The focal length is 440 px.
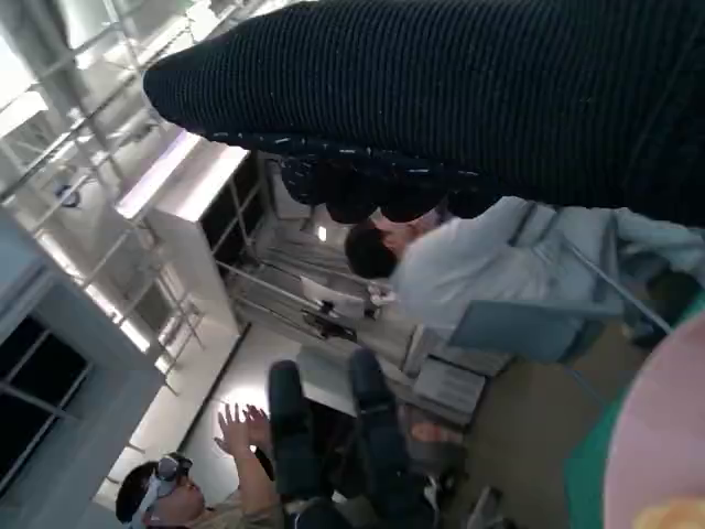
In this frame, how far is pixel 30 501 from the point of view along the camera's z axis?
2794 mm

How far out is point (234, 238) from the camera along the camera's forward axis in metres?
4.542

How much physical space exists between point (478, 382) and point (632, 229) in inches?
102.96

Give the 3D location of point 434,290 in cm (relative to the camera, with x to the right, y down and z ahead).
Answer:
(25.0, 8.3, 133.4)

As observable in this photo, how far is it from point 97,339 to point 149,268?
28.50 inches

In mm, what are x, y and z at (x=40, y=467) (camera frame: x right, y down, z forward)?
(-2038, 1341, 2895)

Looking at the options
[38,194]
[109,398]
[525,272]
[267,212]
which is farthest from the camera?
[267,212]

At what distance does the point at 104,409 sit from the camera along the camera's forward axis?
3.062 m

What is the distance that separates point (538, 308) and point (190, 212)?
8.246 feet

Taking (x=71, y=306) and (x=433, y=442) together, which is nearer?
(x=71, y=306)

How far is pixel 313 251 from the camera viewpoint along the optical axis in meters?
4.877

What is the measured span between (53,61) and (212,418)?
9.948 ft

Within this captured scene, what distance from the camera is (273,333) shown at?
4.441 m

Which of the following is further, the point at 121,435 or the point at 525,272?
the point at 121,435

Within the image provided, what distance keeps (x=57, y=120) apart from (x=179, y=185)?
2.903 ft

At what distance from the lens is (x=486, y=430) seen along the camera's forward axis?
3.289 metres

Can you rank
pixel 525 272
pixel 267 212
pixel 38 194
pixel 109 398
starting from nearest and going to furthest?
pixel 525 272 → pixel 38 194 → pixel 109 398 → pixel 267 212

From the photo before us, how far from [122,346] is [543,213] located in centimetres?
270.5

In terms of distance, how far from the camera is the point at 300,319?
422.7 centimetres

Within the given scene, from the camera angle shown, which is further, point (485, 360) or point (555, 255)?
point (485, 360)

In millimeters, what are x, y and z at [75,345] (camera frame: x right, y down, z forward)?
(-1837, 550, 2935)

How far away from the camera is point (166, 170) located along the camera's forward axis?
282.8 centimetres

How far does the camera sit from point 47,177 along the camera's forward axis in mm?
2432
